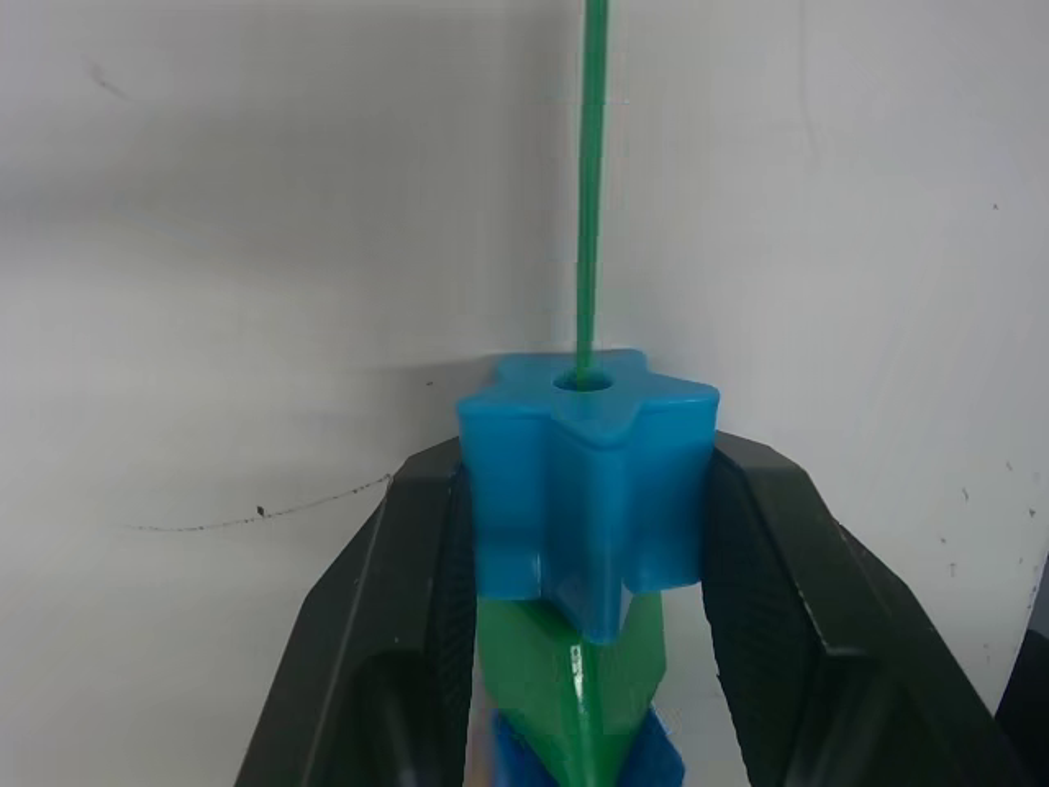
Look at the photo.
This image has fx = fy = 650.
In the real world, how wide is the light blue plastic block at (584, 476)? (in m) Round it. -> around 0.03m
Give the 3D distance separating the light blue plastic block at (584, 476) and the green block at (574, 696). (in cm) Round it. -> around 4cm
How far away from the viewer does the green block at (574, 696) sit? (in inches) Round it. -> around 4in
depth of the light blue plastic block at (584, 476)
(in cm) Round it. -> around 8cm
